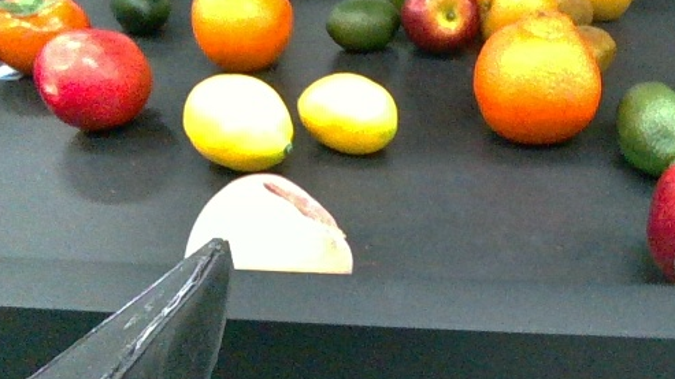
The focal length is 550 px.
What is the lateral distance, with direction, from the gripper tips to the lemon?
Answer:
left: 0.125 m
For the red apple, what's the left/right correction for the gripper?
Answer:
left: 0.249 m
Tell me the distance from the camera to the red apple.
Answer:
0.419 m
